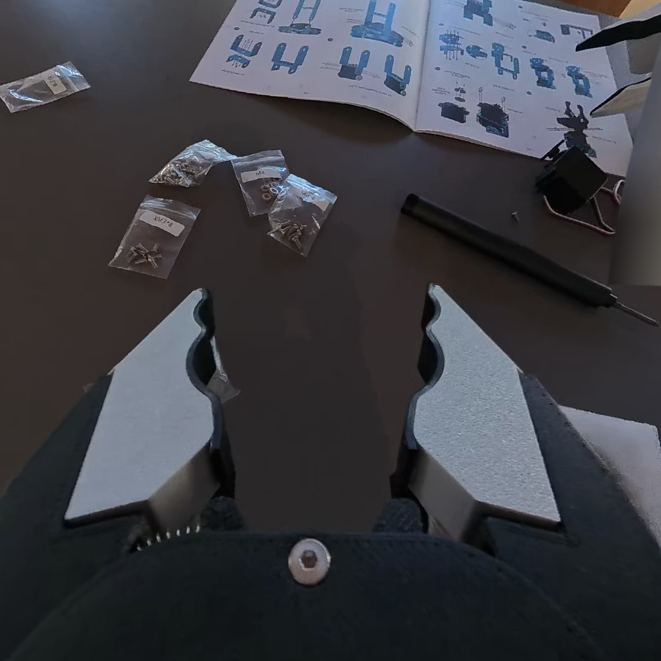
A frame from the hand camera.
Q1. What distance is the point at column 414, row 346 from the camera at, in m? Digits only.
A1. 0.227

Q2. Compute the depth of the point at column 212, row 445 in camera coordinates. Give it in m. Digits only.
A2. 0.072

Q3. Using depth, how far is the point at column 212, row 445 from the point at column 339, row 331, in m? Digits only.
A3. 0.158

Q4. farther from camera: the point at column 310, row 620 or the point at column 339, row 331?
A4. point at column 339, row 331

Q5. does the point at column 565, row 176 sit closer to the lens than the point at column 230, row 483 does
Yes or no?
A5. no

Q6. What's the camera's distance to the point at column 465, row 292, in m? Digits only.
A6. 0.249

